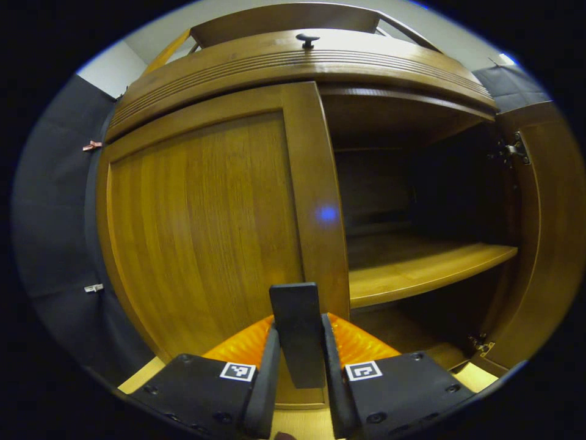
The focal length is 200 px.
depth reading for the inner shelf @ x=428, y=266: 191 mm
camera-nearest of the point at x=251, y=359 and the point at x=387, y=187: the point at x=251, y=359
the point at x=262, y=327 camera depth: 105 mm
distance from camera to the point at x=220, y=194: 126 mm
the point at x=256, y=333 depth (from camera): 98 mm
